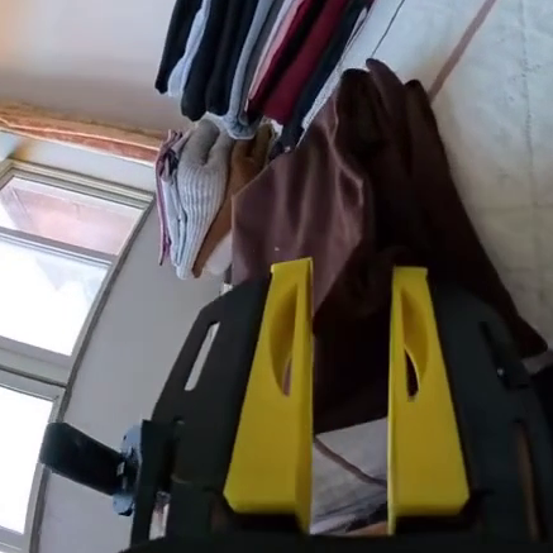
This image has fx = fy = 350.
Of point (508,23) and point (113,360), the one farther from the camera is point (113,360).
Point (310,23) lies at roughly 54 centimeters from the camera.
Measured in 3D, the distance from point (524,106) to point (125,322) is 175 centimeters.
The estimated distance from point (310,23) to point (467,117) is 52 centimeters.
